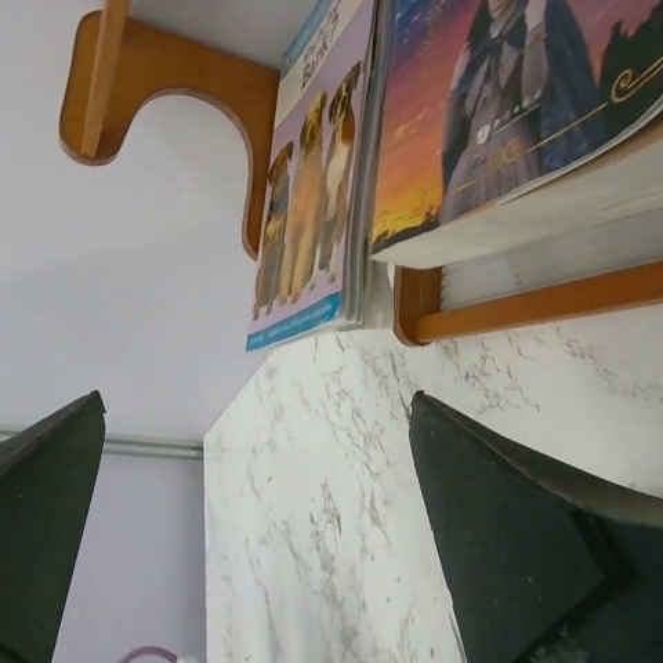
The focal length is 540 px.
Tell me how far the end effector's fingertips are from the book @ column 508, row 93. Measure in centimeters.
11.0 cm
